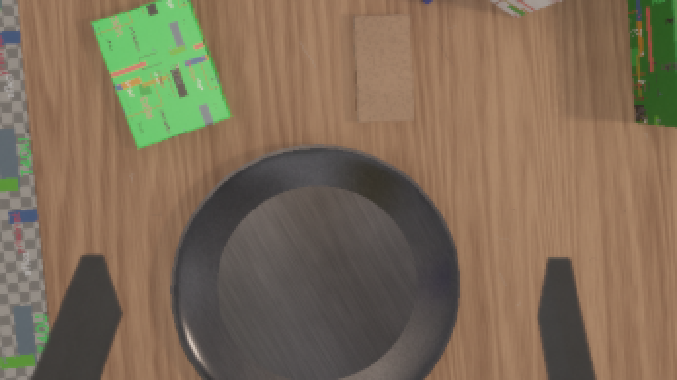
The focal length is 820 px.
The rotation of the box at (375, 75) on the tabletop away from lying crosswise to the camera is 88 degrees.
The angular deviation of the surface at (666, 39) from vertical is 1 degree.
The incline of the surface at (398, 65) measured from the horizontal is 0 degrees.
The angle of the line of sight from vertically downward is 7 degrees.
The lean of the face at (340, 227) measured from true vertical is 90 degrees.
